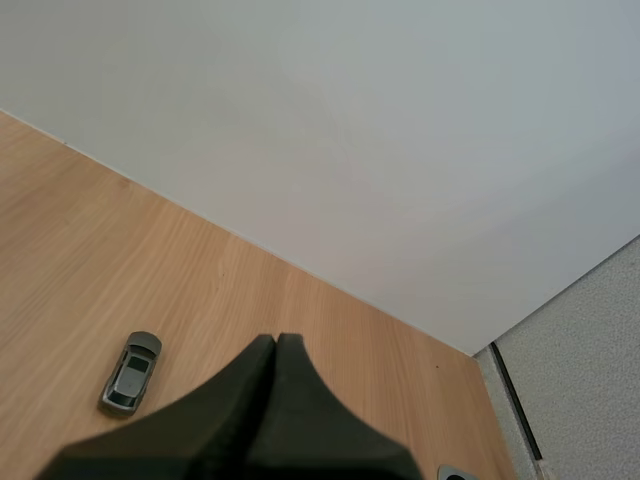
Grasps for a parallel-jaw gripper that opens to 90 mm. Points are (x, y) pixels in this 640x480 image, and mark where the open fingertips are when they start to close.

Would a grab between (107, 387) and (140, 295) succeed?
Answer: No

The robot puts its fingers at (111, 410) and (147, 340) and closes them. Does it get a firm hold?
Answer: No

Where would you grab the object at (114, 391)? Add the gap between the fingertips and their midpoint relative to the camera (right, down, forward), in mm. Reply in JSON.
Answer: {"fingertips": [[98, 363], [161, 384]], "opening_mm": 47, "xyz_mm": [-142, 97, 285]}

